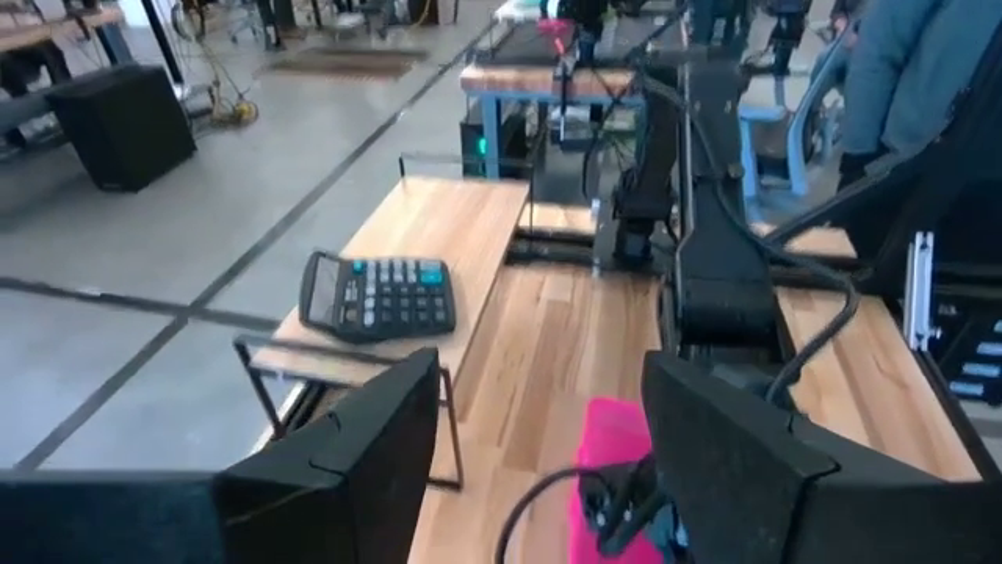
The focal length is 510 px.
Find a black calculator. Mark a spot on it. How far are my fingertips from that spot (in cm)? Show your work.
Where the fingertips would meet: at (551, 375), depth ~ 11.0 cm
Black calculator: at (373, 300), depth ~ 50.8 cm
Ahead = object depth - fingertip depth = 50.8 - 11.0 = 39.8 cm
Right of the fingertips ~ -14.1 cm
Down from the fingertips ~ -0.6 cm
Total distance = sqrt(ahead**2 + right**2 + down**2) = sqrt(39.8**2 + (-14.1)**2 + (-0.6)**2) = 42.2 cm
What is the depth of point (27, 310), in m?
2.296
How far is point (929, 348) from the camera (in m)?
0.690
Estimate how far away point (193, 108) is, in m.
4.161
